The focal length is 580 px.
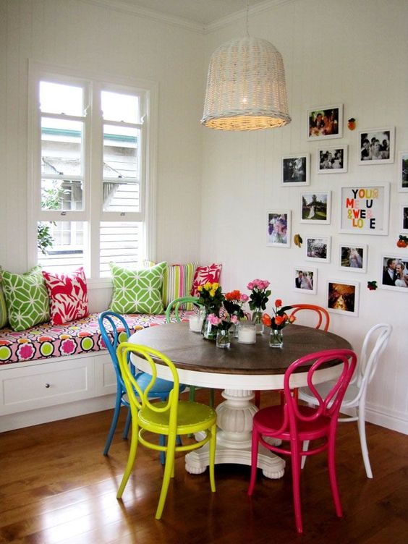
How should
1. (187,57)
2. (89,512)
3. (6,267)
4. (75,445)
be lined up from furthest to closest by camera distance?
1. (187,57)
2. (6,267)
3. (75,445)
4. (89,512)

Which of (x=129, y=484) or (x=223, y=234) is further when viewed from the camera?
(x=223, y=234)

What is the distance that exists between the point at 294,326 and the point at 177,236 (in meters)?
1.89

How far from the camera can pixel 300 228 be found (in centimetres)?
444

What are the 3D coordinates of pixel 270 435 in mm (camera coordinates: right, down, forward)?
(315, 776, 2779)

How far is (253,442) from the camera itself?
2934 mm

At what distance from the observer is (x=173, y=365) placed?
2.65 meters

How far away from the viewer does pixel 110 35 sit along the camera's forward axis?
462 centimetres

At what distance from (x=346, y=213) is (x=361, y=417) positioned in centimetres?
151

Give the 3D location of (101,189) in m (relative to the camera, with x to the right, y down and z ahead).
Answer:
(-0.83, -0.66, 4.71)

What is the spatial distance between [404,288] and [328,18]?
200 cm

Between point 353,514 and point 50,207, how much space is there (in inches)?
119

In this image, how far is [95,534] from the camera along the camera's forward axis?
259 centimetres

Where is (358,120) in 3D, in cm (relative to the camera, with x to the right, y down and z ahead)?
(105, -103, 399)

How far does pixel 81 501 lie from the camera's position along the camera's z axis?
2.88 meters

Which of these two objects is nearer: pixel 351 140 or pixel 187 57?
pixel 351 140

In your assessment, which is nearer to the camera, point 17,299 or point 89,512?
point 89,512

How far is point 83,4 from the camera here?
4.45 meters

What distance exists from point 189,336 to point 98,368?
3.42 ft

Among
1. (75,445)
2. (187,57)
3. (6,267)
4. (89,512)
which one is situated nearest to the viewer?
(89,512)

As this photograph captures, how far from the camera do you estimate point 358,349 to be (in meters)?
4.11

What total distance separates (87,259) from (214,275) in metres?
1.11

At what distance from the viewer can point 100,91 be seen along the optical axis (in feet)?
15.2
